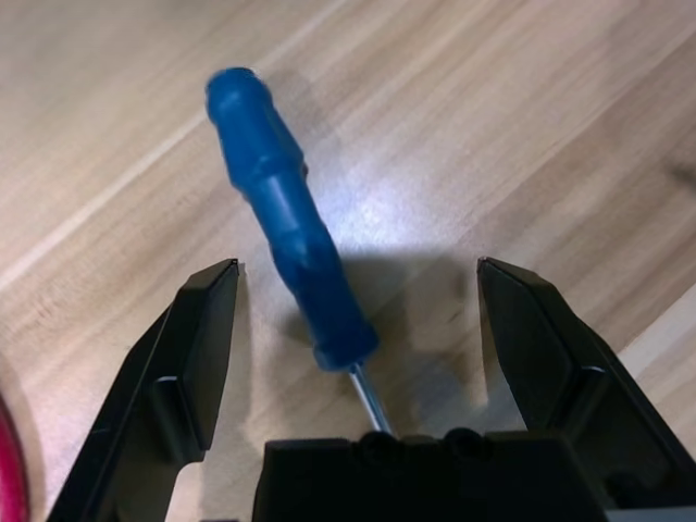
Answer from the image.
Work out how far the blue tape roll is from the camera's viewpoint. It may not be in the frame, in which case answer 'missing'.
missing
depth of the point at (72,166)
15.1 centimetres.
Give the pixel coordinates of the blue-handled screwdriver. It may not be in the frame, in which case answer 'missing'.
(285,224)
